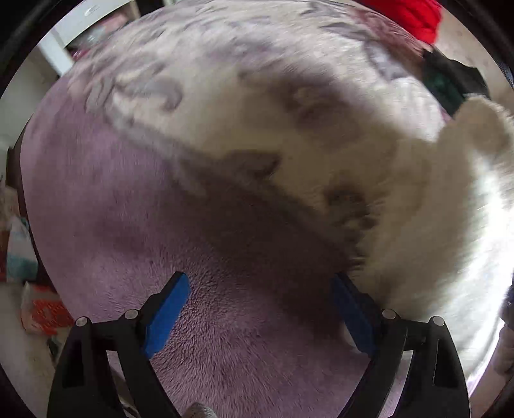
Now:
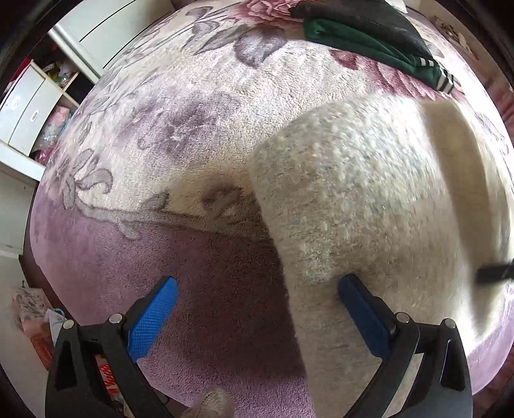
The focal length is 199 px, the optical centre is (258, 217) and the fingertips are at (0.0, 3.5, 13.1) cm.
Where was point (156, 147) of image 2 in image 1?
[270, 94]
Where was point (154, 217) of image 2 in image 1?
[245, 181]
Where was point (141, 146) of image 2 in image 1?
[244, 80]
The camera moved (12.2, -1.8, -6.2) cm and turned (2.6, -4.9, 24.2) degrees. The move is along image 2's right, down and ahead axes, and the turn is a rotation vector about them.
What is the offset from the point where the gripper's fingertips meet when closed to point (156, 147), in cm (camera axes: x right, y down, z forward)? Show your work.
Same point in image 1: (270, 94)
Lens distortion: too large to triangulate
Estimated depth: about 25.1 cm
Right of the camera: about -14.9 cm
Down from the camera: about -10.3 cm
Offset = (right, down, depth) - fingertips = (-14.9, -10.3, 25.1) - (0.0, 3.5, 13.1) = (-14.9, -13.8, 12.0) cm
Is that point where the fingertips would close? no
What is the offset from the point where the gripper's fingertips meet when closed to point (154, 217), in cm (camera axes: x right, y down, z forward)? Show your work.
Same point in image 1: (245, 181)
Lens distortion: too large to triangulate
Estimated depth: about 22.3 cm
Right of the camera: about -12.9 cm
Down from the camera: about -0.1 cm
Offset = (right, down, depth) - fingertips = (-12.9, -0.1, 22.3) - (0.0, 3.5, 13.1) = (-12.9, -3.6, 9.2) cm
Is that point where the fingertips would close? no
